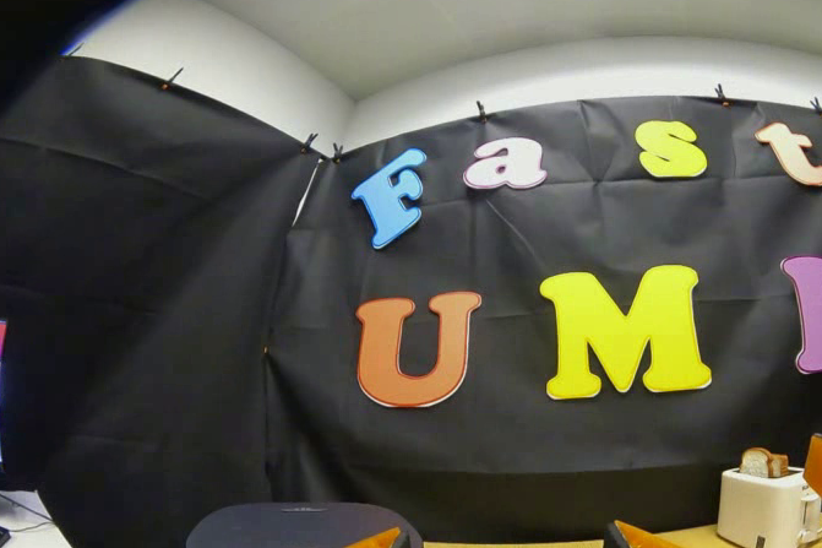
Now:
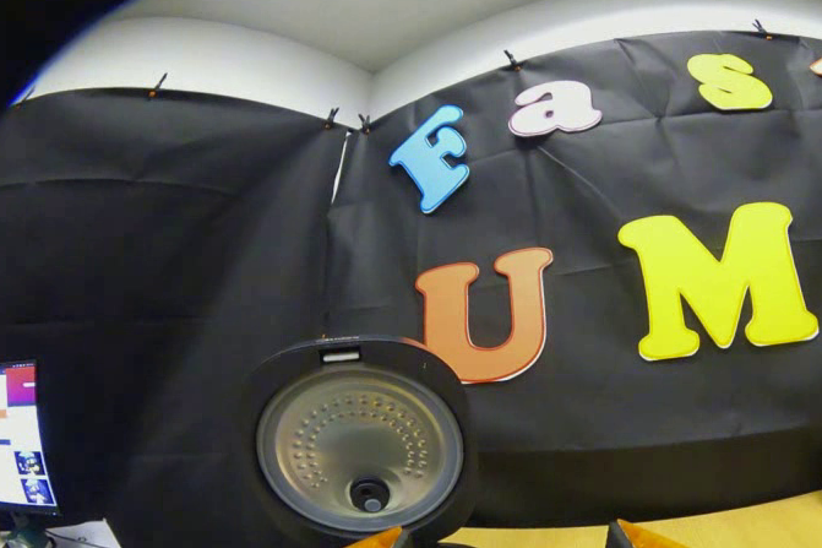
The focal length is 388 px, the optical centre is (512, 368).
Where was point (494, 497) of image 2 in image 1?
[404, 511]
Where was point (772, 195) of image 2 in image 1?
[684, 258]
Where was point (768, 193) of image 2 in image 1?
[681, 256]
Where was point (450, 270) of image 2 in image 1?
[389, 303]
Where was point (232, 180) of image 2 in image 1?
[211, 188]
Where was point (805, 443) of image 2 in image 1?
[693, 478]
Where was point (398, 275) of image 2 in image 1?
[342, 302]
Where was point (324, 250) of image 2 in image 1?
[278, 269]
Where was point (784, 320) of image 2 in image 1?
[679, 370]
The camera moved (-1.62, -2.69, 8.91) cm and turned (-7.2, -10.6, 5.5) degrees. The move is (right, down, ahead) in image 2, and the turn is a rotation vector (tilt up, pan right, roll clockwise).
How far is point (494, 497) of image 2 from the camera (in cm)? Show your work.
Match in image 1: (404, 511)
Lens distortion: too large to triangulate
Estimated depth ~ 76.0 cm
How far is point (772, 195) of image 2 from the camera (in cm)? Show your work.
Match in image 1: (684, 258)
Lens distortion: too large to triangulate
Estimated depth ~ 51.9 cm
